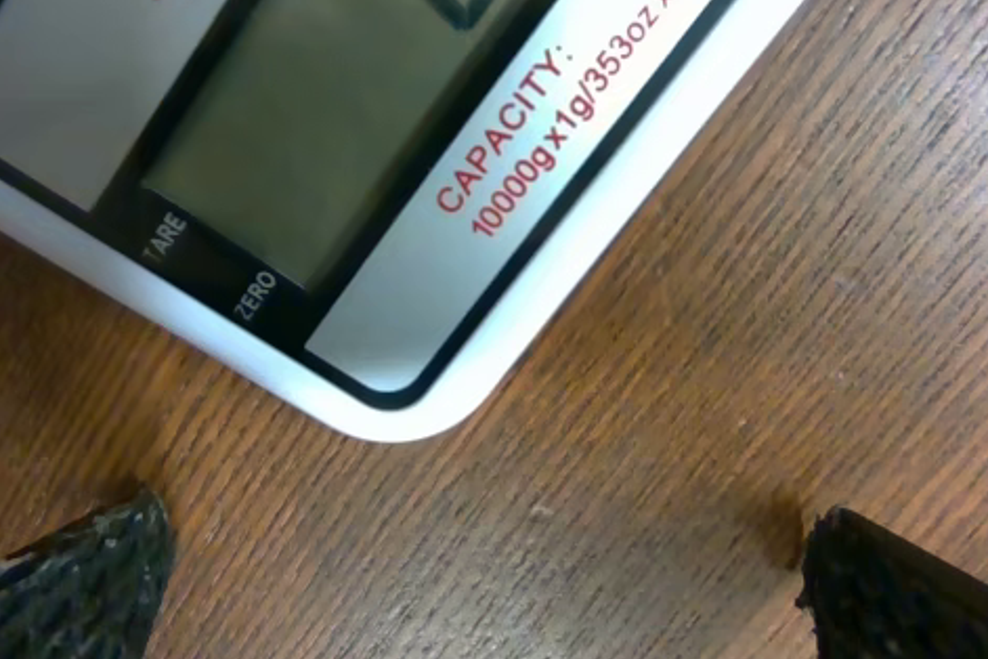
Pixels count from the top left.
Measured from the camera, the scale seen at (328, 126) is 7cm away.
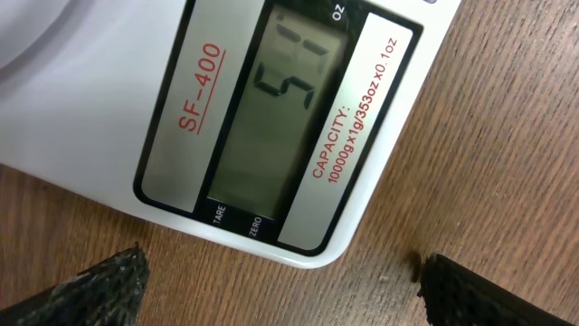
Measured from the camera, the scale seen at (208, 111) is 7cm away.
